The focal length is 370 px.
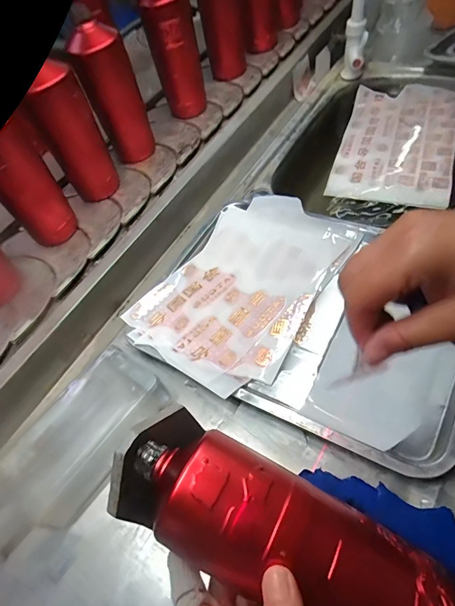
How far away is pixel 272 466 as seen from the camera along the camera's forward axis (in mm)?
255

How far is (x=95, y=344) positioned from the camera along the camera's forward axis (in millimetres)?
535

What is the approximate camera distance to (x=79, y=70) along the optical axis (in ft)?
1.90

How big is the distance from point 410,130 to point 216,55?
0.43 meters

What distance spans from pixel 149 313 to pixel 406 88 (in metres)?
0.67

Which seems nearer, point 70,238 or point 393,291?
point 393,291

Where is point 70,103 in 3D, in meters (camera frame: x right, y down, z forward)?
(-0.217, -0.274, 0.529)

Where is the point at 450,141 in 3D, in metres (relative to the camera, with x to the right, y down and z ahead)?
(0.371, -0.267, 0.634)

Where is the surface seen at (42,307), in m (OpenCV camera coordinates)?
(-0.256, 0.007, 0.511)

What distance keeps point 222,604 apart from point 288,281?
0.35 meters

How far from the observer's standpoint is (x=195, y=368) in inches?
16.22

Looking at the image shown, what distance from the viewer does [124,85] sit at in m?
0.61

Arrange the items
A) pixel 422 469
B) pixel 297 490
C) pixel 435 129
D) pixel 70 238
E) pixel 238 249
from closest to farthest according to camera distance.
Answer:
pixel 297 490
pixel 422 469
pixel 238 249
pixel 70 238
pixel 435 129

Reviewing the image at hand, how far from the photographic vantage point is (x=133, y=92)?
634mm

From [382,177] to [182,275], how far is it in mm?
366

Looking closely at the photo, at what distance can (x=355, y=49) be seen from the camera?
733 mm

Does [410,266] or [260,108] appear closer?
[410,266]

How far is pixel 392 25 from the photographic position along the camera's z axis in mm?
767

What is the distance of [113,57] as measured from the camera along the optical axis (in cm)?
57.7

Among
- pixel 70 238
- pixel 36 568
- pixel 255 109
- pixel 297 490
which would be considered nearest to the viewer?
pixel 297 490

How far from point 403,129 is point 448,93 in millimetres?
135

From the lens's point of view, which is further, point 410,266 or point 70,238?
point 70,238

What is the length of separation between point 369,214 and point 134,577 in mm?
554
